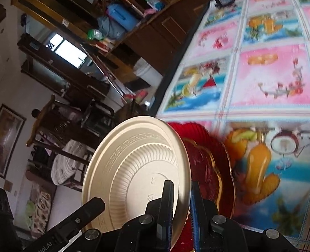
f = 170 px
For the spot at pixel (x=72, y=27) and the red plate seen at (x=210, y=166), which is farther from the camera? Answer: In this photo, of the spot at pixel (x=72, y=27) and the red plate seen at (x=210, y=166), the more distant one is the spot at pixel (x=72, y=27).
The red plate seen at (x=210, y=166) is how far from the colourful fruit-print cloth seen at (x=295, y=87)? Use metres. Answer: The distance of the colourful fruit-print cloth seen at (x=295, y=87) from the red plate seen at (x=210, y=166) is about 0.154 metres.
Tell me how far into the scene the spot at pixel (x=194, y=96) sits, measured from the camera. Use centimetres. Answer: Looking through the camera, the spot at pixel (x=194, y=96) is about 30.2 centimetres away.
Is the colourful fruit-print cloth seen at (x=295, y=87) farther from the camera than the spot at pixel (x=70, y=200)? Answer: no
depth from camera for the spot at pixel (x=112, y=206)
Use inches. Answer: Seen from the camera, the spot at pixel (x=112, y=206) lies at a depth of 7.6 inches.
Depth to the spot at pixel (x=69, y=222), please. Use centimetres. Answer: The spot at pixel (x=69, y=222) has a depth from the camera of 12.7 centimetres.
